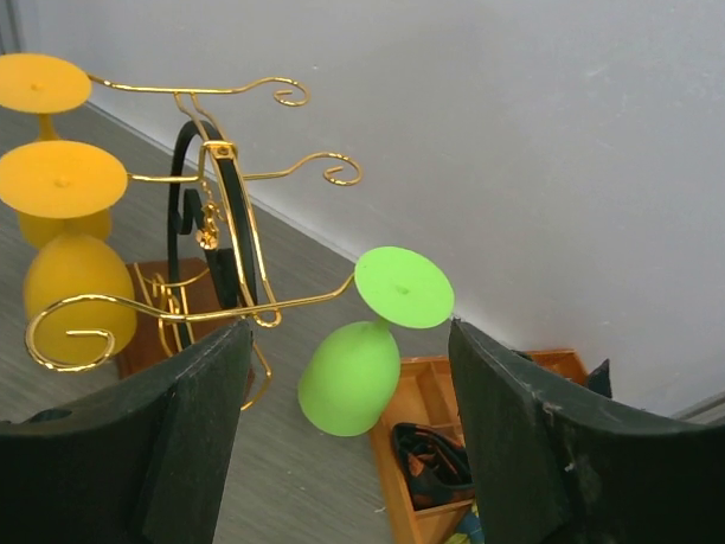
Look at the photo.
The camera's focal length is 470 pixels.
Input: Tell me the distance from the viewpoint to point [246, 149]. Give it in inches.
Output: Depth: 27.5in.
Input: Tell me the distance from the viewpoint to point [64, 428]. Give it in inches.
Output: Depth: 2.4in.
Input: Tell me the distance from the viewpoint to point [434, 97]. Give it in inches.
Output: Depth: 21.6in.
Input: Tell me the distance from the viewpoint to point [127, 42]. Give it in inches.
Output: Depth: 26.0in.
